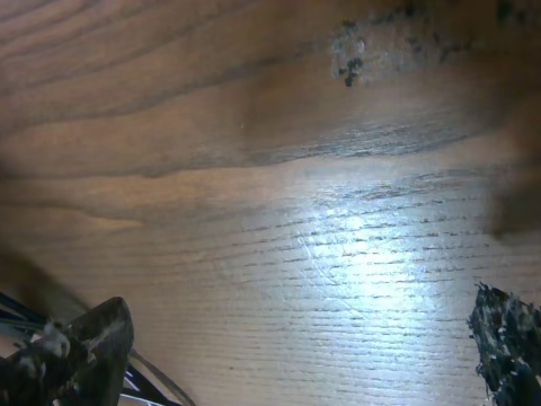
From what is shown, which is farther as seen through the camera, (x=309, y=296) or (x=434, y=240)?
(x=309, y=296)

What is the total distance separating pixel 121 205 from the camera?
0.542ft

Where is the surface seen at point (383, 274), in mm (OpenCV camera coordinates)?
(41, 26, 129)

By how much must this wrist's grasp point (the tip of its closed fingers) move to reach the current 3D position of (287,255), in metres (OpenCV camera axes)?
(0.002, -0.014, 0.047)

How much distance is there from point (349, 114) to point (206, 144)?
2.10 inches

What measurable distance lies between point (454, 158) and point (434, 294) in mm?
50

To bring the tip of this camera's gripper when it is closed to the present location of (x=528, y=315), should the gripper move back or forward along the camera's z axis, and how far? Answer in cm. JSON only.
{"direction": "back", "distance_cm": 2.0}

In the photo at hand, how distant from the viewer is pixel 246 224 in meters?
0.143

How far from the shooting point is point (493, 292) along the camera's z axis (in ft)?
0.291

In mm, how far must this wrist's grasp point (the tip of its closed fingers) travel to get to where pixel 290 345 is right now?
75

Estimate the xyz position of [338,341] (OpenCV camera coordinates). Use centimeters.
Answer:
(2.9, 5.8, 15.2)

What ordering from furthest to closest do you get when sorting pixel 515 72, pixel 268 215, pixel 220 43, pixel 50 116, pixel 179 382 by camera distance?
pixel 179 382 > pixel 50 116 > pixel 268 215 > pixel 220 43 > pixel 515 72

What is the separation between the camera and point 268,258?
0.480 ft

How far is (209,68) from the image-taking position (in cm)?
12.1

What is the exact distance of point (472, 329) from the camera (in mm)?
124

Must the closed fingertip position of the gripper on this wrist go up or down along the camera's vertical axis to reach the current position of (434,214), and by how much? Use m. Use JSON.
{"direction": "up", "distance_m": 0.031}

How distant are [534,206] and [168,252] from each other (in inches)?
5.51

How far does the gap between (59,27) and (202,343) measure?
0.492 ft

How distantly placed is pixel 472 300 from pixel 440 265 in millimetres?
17

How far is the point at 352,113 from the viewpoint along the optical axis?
109 millimetres

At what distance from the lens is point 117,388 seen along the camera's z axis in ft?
0.323

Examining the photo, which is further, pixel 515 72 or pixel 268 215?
pixel 268 215

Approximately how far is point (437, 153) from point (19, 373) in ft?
0.360

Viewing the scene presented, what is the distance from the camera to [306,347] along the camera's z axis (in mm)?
160

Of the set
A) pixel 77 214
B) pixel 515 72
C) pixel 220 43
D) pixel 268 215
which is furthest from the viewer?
pixel 77 214

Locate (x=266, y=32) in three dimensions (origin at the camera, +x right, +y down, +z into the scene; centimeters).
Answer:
(-0.1, -5.1, 10.9)
